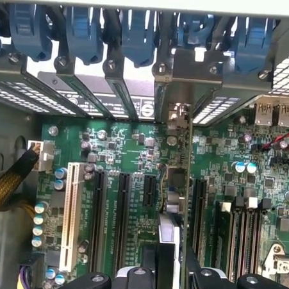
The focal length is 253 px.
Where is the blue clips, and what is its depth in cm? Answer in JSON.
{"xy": [84, 32], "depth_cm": 8.8}
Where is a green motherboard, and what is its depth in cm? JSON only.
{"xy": [123, 147], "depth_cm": 21.2}
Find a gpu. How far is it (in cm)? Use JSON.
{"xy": [178, 182], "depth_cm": 15.5}
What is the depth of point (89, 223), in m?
0.211
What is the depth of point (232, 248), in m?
0.201
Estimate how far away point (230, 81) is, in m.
0.101
